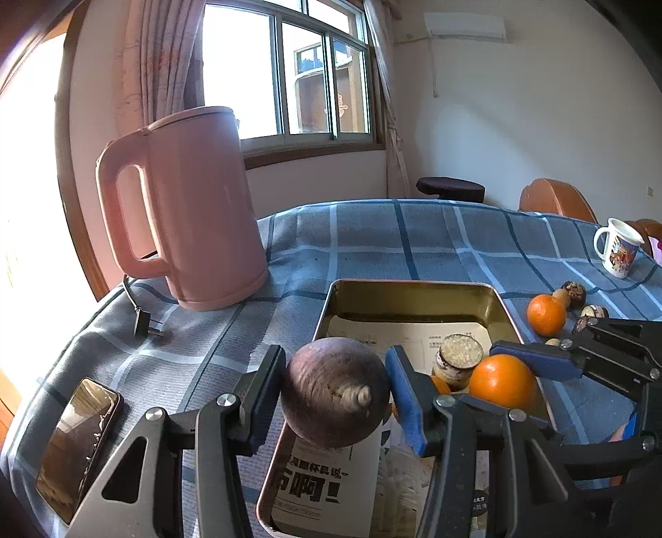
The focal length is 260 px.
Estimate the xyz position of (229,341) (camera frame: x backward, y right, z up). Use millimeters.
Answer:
(-221, -98, -53)

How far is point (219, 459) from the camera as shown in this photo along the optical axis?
0.164 feet

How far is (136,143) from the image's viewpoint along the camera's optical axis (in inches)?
6.64

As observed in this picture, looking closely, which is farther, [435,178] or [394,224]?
[435,178]

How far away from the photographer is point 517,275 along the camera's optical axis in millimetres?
285

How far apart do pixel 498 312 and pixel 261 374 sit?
18.8 centimetres

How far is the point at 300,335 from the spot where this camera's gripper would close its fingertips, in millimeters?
107

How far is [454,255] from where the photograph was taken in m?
0.334

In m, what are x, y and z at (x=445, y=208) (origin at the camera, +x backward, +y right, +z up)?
(-0.382, 0.187, 0.128)

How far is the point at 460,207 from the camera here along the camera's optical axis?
38.1cm

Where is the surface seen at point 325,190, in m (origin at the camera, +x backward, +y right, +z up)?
(-1.610, -0.049, 0.626)

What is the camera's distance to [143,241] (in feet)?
2.280

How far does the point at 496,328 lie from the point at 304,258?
25.4cm

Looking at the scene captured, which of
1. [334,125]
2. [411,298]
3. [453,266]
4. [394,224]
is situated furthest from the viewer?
[334,125]

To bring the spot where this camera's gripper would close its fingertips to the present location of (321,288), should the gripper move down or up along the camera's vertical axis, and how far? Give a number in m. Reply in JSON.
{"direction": "up", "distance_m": 0.031}

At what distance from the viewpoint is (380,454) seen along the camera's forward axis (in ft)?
0.429

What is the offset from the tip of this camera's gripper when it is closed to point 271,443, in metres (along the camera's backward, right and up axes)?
(-0.007, -0.039, -0.067)

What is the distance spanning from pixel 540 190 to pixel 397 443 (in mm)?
1780

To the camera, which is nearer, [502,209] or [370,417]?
[370,417]

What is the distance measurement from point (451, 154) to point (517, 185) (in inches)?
29.15

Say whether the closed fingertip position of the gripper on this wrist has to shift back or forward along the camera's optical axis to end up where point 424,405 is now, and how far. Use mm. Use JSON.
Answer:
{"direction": "back", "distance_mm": 57}

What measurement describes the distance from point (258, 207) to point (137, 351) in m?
1.096

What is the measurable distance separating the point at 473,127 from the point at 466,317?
8.289 ft

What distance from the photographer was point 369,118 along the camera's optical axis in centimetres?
195.2

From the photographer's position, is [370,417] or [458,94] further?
[458,94]

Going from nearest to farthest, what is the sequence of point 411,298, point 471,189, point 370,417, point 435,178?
point 370,417, point 411,298, point 471,189, point 435,178

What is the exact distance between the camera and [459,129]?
1.909 m
